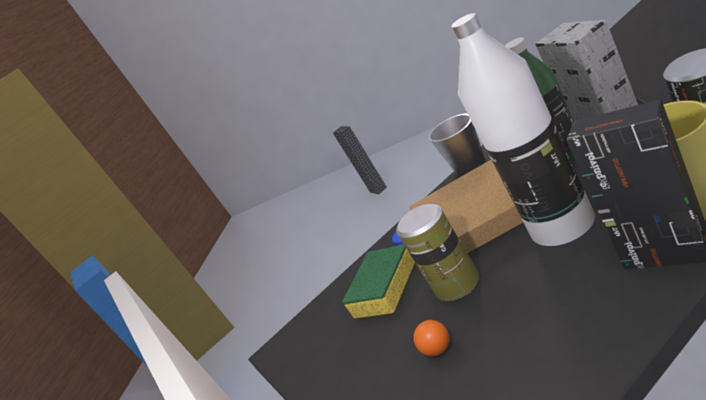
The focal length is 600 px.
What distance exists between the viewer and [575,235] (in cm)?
77.1

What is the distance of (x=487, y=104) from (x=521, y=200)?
0.14 metres

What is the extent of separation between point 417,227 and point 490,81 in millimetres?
200

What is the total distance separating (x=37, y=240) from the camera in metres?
2.63

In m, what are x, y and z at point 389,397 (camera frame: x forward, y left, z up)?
(0.718, -0.043, -0.236)

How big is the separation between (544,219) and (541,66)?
249 millimetres

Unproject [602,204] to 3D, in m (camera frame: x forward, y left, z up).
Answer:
(0.644, -0.268, -0.005)

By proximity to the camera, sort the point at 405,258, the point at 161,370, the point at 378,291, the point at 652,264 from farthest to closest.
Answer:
the point at 405,258 → the point at 378,291 → the point at 652,264 → the point at 161,370

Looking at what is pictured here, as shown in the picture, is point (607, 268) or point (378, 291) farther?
point (378, 291)

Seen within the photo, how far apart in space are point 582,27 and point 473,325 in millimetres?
493

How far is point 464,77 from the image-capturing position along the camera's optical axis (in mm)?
707

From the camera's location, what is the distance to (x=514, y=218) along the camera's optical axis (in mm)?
859

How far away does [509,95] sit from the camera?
688 millimetres

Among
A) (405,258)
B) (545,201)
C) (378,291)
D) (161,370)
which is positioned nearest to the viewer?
(161,370)

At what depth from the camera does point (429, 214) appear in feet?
2.52

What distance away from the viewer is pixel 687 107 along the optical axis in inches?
27.22

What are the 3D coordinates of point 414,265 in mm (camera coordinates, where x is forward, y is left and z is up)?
(923, -94, -101)

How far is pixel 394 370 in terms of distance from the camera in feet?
2.47

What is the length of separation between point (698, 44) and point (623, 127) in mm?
576

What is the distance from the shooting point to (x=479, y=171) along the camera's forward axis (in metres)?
0.99

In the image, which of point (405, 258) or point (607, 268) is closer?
point (607, 268)

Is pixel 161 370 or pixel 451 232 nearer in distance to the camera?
pixel 161 370

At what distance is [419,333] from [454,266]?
106mm
